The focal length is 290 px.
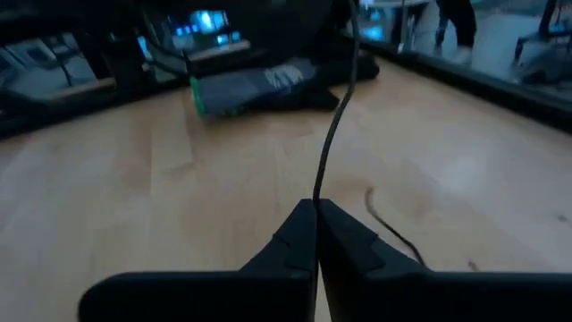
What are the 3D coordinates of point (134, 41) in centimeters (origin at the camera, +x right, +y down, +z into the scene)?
(-22.9, -18.0, 42.8)

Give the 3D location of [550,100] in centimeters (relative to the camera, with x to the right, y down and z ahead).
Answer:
(23.3, -5.5, 25.6)

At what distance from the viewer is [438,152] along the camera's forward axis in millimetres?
249

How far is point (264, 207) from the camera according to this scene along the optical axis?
8.99 inches

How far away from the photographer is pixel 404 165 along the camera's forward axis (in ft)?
0.80

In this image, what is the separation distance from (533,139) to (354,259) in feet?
0.87

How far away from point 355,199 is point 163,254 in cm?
14.6

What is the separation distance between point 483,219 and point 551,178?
0.227ft

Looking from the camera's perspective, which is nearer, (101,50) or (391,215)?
(391,215)

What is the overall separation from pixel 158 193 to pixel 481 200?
0.26m

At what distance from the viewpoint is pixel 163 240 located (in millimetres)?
217

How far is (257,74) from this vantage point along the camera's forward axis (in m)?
0.39

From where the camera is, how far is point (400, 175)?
0.23 metres

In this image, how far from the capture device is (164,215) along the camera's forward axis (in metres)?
0.24

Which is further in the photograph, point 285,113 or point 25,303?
point 285,113

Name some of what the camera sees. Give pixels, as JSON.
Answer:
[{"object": "thin black wire", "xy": [330, 139]}]

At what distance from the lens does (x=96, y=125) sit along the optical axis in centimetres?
42.2

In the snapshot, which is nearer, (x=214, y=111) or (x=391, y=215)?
(x=391, y=215)
